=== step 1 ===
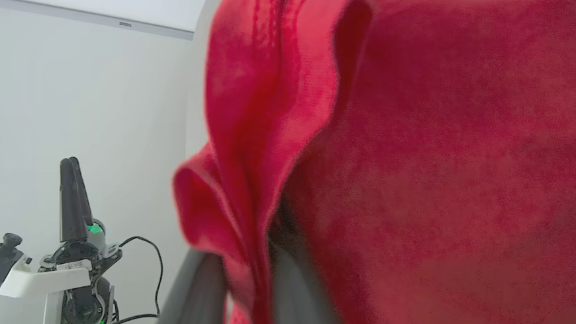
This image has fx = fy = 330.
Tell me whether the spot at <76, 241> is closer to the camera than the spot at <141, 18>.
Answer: yes
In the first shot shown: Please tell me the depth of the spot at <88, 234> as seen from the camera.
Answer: 0.313 m
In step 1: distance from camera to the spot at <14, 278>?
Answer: 0.275 m
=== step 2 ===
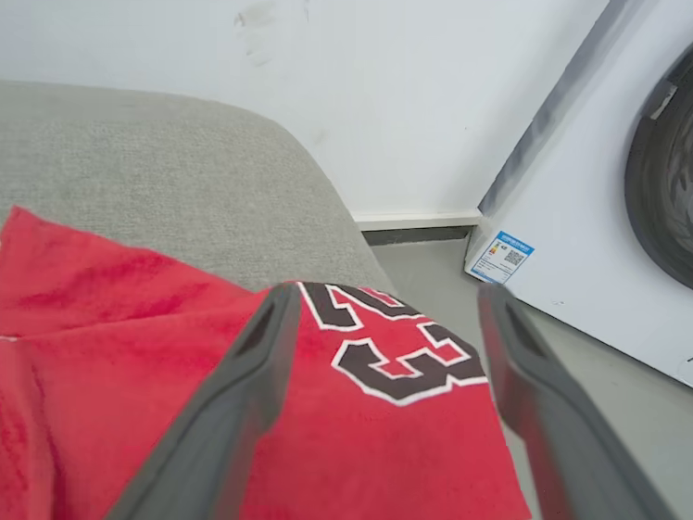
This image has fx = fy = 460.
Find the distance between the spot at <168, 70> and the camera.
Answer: 0.492 m
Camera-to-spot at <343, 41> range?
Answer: 0.545 m
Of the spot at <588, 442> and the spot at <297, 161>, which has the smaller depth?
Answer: the spot at <588, 442>
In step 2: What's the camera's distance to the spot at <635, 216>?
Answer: 0.663 m
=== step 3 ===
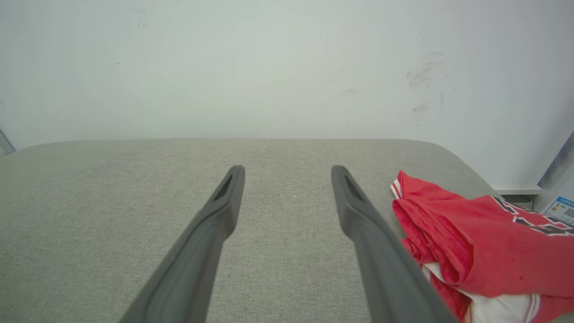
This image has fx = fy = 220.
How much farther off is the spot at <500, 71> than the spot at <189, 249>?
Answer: 0.499 m
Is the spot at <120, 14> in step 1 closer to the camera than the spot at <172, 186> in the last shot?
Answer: no
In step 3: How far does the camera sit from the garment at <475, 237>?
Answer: 0.209 m
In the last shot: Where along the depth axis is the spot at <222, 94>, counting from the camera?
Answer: 0.634 m
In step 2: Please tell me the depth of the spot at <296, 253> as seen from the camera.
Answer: 0.276 m
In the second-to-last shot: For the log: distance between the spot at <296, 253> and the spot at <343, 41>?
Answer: 0.373 m
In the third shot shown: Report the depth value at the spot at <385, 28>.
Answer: 0.532 m
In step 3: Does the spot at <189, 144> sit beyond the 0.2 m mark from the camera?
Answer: yes
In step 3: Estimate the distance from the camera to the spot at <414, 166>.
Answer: 0.396 m
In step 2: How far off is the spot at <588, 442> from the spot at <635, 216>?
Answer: 0.733 m
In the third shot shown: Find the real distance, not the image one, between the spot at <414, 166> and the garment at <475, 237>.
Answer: 0.203 m
